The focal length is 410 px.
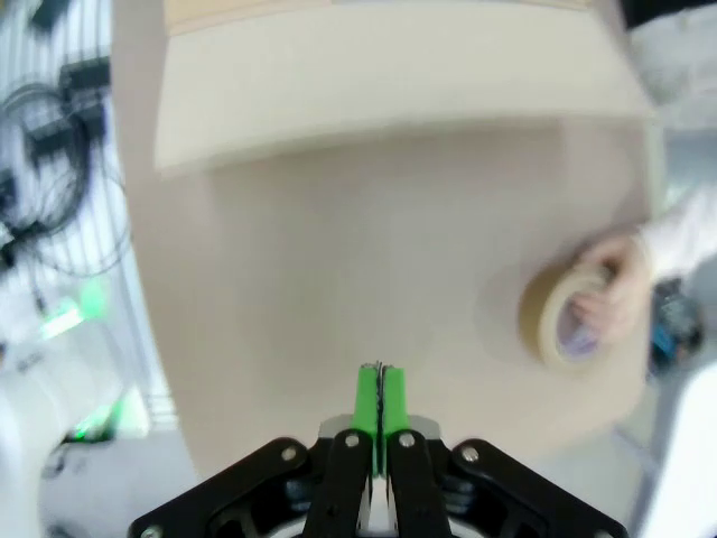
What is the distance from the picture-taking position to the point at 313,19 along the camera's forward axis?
238 mm

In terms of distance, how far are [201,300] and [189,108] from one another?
0.214 m

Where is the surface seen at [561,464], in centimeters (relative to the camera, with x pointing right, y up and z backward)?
(89.5, -82.9, -151.7)

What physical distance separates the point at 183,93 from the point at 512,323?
0.383 metres

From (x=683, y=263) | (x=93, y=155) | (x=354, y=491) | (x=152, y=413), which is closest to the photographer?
(x=354, y=491)

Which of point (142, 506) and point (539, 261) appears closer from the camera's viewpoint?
point (539, 261)

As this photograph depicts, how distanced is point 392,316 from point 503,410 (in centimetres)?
18.5

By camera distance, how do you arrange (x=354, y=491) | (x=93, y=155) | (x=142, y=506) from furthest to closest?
(x=142, y=506) → (x=93, y=155) → (x=354, y=491)

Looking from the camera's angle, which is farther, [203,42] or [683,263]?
[683,263]

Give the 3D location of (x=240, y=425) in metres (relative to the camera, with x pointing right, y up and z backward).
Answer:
(-0.130, -0.160, -0.409)

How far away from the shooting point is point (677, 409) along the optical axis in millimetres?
526

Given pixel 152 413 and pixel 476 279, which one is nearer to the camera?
pixel 476 279

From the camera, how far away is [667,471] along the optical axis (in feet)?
1.808

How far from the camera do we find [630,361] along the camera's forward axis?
1.506 feet

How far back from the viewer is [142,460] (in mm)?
1211

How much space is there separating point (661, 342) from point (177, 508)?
1.369m

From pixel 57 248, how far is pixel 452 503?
61.7 centimetres

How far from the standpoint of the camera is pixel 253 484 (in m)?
0.088

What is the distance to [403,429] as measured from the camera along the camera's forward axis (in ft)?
0.359

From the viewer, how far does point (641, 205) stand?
41.8 centimetres

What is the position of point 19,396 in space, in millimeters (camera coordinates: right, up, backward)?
(-359, -125, -305)

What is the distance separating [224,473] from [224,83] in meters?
0.220

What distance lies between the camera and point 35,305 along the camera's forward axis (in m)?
0.477
